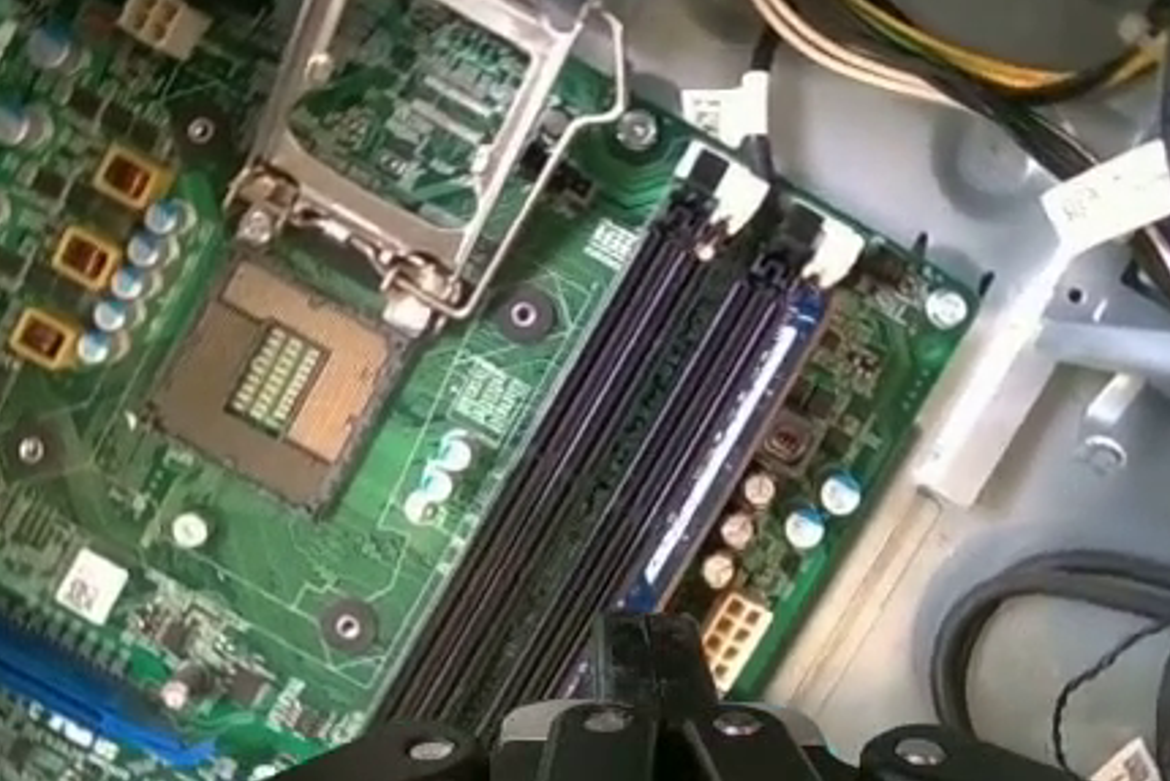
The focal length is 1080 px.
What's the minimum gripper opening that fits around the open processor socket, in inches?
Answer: 1.6 inches
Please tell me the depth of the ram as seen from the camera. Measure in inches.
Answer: 7.8 inches
